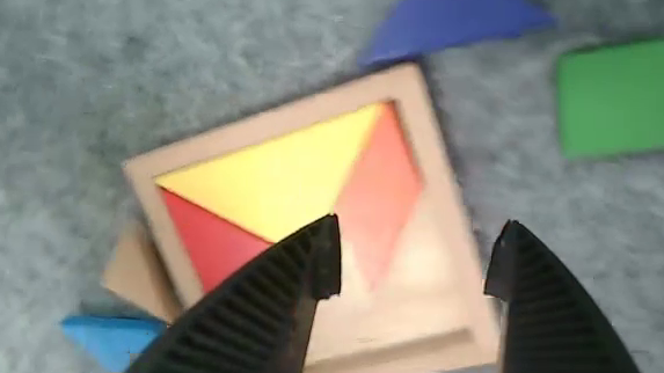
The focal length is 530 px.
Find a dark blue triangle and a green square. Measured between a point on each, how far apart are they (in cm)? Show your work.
Dark blue triangle: at (453, 11), depth ≈ 18.3 cm
Green square: at (617, 97), depth ≈ 17.7 cm
Difference across the image ≈ 6.2 cm
Depth difference = 18.3 − 17.7 = 0.6 cm
Distance = √(difference across the image² + depth difference²) = √(6.2² + 0.6²) = 6.2 cm
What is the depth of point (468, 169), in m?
0.206
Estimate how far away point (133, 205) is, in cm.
25.1
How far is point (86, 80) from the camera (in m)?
0.244
